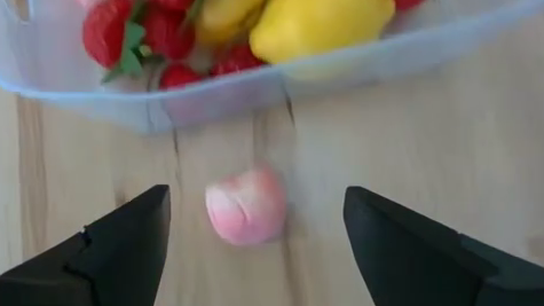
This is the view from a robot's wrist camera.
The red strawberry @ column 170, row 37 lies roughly 78 mm from the fingertips.
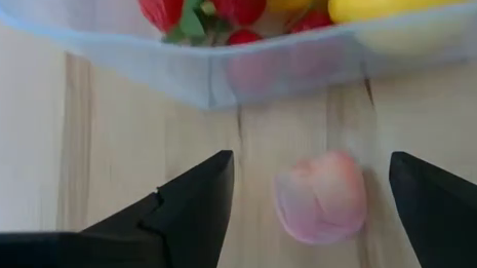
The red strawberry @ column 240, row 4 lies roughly 61 mm from the fingertips.
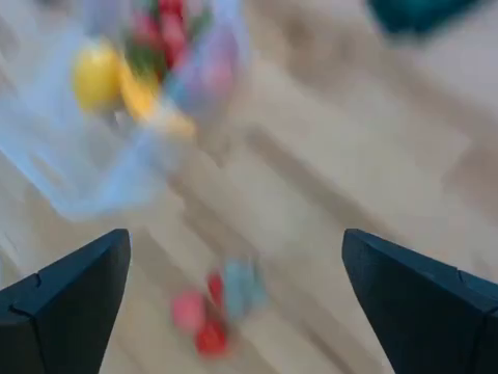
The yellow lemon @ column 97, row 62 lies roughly 242 mm from the fingertips.
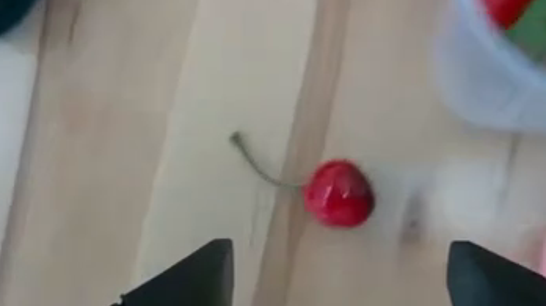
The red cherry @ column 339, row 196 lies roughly 56 mm from the fingertips.
